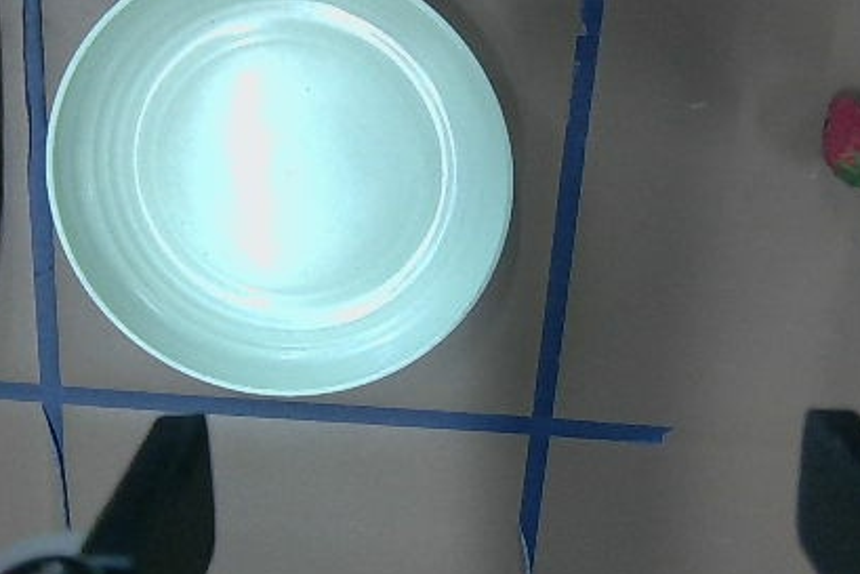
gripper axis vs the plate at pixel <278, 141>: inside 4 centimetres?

no

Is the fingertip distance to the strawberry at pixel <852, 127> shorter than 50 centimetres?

yes

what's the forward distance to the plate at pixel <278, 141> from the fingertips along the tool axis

27.4 centimetres from the fingertips.

